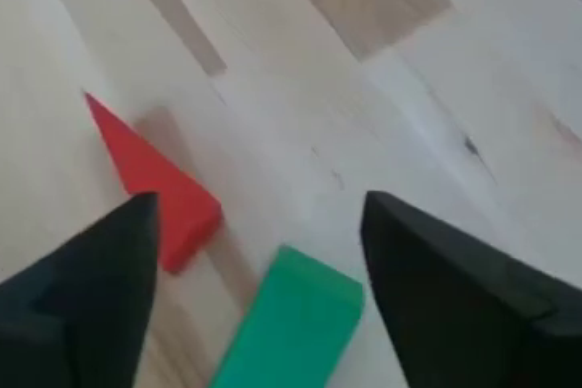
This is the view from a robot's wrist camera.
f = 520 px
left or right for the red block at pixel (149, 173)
left
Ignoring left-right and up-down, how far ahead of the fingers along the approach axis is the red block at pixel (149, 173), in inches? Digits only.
1.7
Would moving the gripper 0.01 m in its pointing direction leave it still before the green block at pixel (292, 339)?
Yes
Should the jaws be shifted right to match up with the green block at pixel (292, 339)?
Yes
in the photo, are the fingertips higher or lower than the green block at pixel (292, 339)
Higher
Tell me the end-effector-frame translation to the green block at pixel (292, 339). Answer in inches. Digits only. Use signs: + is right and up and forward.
(0.5, -2.1, 0.9)
